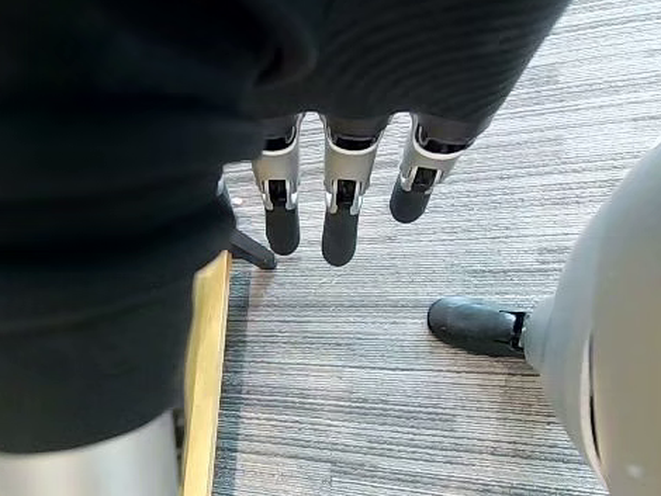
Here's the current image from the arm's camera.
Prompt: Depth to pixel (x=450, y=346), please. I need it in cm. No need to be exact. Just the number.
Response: 53

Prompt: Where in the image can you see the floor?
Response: (x=432, y=475)

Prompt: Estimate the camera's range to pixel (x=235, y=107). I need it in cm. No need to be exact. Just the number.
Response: 7

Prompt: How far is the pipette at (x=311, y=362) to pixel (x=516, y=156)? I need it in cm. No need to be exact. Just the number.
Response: no pipette in this image

